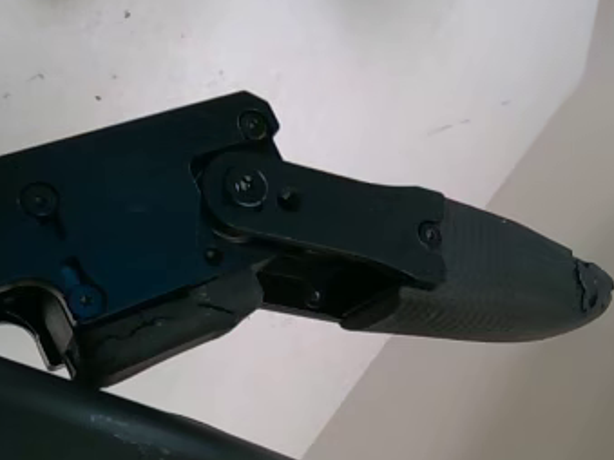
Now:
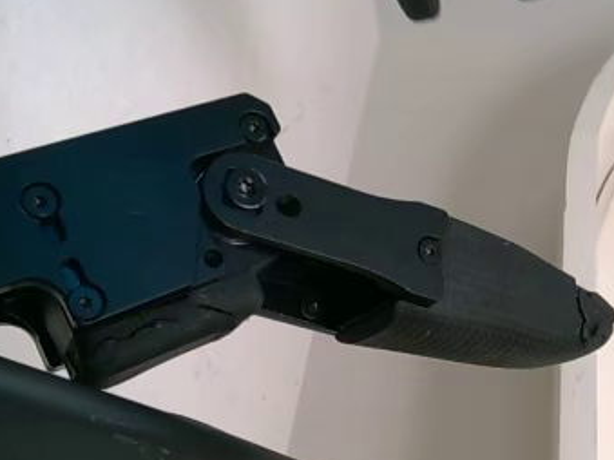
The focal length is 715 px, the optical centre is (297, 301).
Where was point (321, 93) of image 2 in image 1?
[498, 108]
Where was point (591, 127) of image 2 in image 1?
out of view
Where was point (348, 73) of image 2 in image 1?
[534, 99]
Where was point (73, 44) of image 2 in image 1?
out of view
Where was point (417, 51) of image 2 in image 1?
out of view
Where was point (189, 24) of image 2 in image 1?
out of view
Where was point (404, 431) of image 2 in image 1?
[449, 459]
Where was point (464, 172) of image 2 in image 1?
[613, 239]
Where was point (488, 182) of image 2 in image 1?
out of view
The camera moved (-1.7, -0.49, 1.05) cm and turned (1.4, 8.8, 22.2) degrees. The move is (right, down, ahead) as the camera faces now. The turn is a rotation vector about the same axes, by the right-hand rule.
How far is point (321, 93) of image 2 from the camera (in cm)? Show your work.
In image 1: (498, 108)
Lens distortion: small
Corrected for the turn = (498, 108) rotated by (-1.4, -8.8, -22.2) degrees = (304, 91)
Shift in x = 304 - 321 = -17 px
Pixels from centre = 304 - 297 = 7 px
Depth = (focal length * move right - pixels from centre * move ahead) / shift = (715 * (-1.7) - 7 * 1.05) / (-17) = (-1215.5 - 7.35) / (-17) = -1222.85 / (-17) = 71.9 cm
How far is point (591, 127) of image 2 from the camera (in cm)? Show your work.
In image 1: out of view, so can't triangulate
Depth by eye: about 85.0 cm
